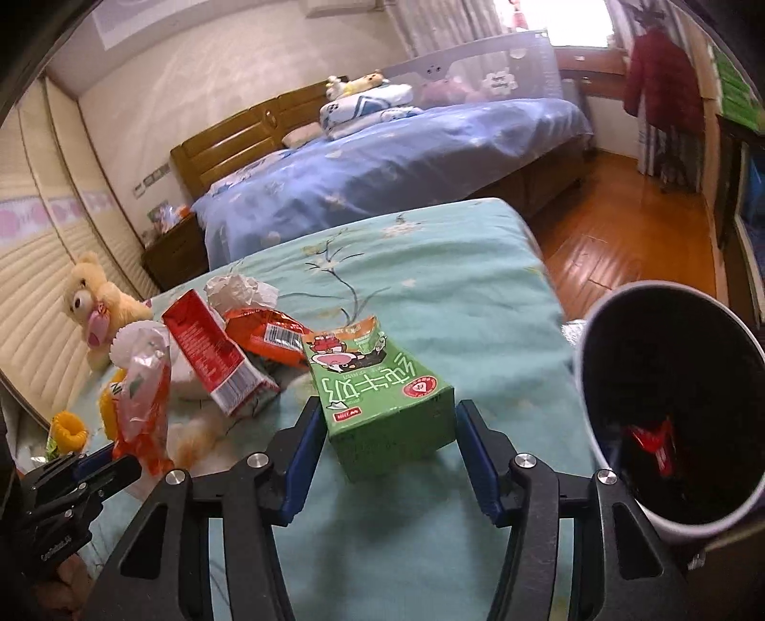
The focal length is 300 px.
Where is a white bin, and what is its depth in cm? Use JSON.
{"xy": [593, 363], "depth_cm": 18.4}
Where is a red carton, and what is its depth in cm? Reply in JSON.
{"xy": [205, 344], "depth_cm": 16.1}
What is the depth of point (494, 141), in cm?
71.0
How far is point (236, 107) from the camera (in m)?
1.65
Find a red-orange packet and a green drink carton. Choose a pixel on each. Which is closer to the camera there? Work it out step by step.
Red-orange packet: at (268, 335), depth ~ 19.3 cm
Green drink carton: at (378, 391), depth ~ 11.1 cm
Compare the depths: 11.1 < 19.3
Answer: green drink carton
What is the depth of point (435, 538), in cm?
10.3
